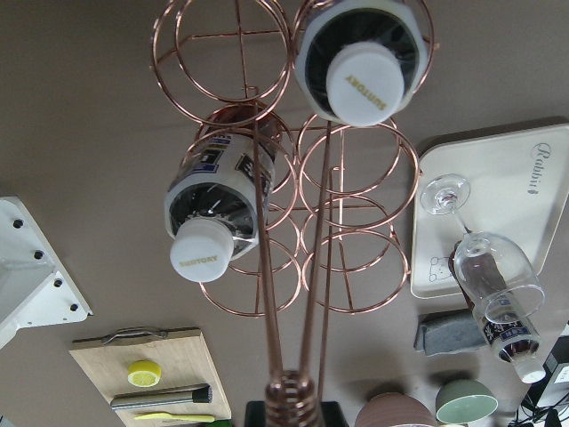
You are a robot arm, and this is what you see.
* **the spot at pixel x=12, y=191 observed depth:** 532 mm
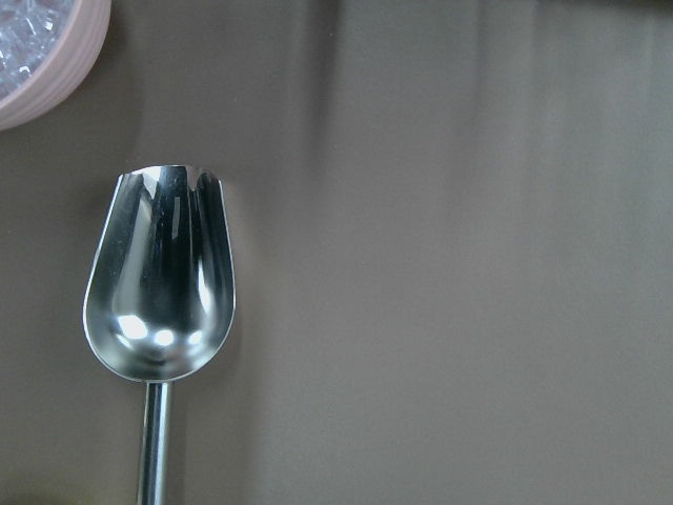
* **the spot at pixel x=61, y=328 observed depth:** 355 mm
